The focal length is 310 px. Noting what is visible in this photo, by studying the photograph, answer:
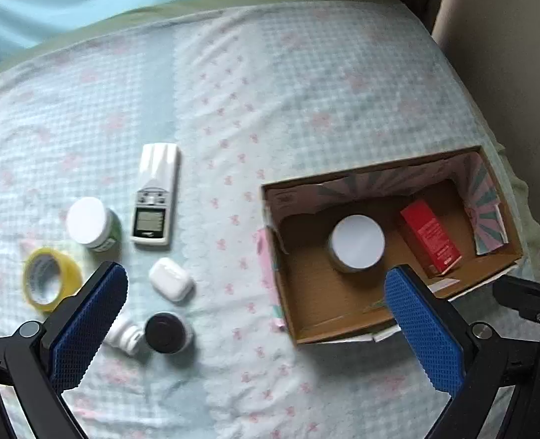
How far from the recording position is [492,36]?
0.512m

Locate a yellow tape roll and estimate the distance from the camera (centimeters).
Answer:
[49,277], 38.6 centimeters

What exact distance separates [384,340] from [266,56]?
0.514 m

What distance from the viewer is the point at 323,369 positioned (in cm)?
35.9

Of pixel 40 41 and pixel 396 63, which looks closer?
pixel 396 63

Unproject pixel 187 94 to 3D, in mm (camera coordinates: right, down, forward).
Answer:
(-143, -215, 486)

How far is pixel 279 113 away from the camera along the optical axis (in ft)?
1.549

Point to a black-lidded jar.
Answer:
(164, 332)

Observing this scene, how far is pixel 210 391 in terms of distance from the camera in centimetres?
35.0

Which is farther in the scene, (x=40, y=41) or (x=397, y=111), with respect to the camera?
(x=40, y=41)

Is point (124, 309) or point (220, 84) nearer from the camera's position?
point (124, 309)

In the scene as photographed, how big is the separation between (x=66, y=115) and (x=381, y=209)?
0.586 metres

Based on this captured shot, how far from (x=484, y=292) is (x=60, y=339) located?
1.652ft

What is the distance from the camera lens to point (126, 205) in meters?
0.427

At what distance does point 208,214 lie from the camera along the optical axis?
16.77 inches

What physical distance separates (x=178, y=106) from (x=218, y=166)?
0.139 m

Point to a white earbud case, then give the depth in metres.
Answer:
(170, 279), 0.381 metres

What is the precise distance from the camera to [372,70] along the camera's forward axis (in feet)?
1.650

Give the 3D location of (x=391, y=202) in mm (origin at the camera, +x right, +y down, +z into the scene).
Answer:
(177, -21, 422)

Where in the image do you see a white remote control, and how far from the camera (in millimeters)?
(154, 202), 413 millimeters

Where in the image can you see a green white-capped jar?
[92, 223]

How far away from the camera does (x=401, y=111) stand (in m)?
0.475
